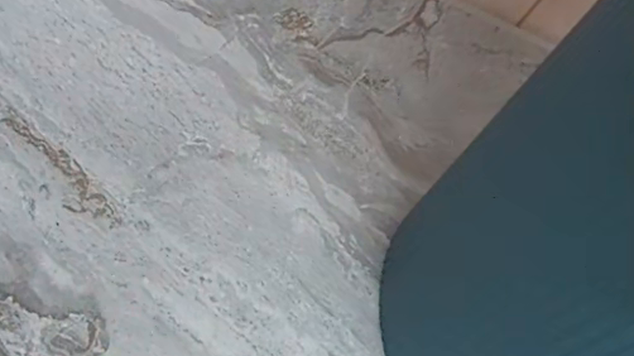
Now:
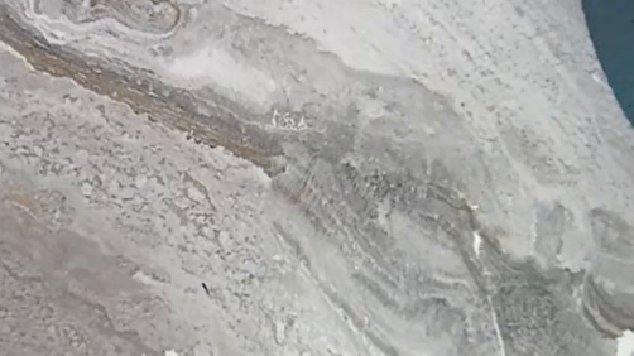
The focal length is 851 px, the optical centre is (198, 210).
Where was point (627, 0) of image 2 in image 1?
[411, 350]
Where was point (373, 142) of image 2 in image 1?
out of view
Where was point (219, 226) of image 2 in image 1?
out of view
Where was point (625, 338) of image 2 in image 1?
out of view
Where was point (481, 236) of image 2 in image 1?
out of view
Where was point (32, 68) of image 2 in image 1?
out of view
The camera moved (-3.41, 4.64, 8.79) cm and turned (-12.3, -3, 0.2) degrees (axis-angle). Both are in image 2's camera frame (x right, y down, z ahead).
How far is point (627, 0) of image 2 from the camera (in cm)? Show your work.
Match in image 1: (411, 350)
Lens distortion: small, but non-square pixels can throw off triangulation
Depth ≈ 30.4 cm
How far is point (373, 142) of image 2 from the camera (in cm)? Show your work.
Match in image 1: out of view, so can't triangulate
Depth ≈ 27.6 cm
